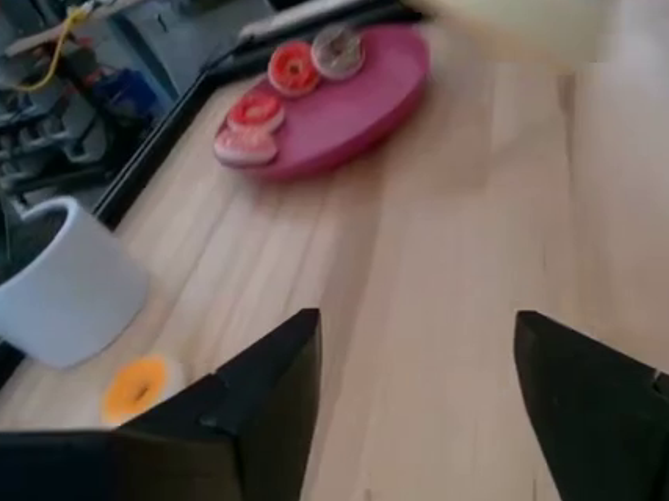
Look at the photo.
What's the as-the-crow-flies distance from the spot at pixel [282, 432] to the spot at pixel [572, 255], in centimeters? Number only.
19.9
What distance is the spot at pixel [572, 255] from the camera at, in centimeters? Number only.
23.4
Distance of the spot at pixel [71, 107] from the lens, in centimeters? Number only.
266.1
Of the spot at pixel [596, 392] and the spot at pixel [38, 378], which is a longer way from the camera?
spot at pixel [38, 378]
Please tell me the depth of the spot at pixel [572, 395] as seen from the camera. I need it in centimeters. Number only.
7.8
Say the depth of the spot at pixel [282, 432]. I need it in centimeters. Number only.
7.8
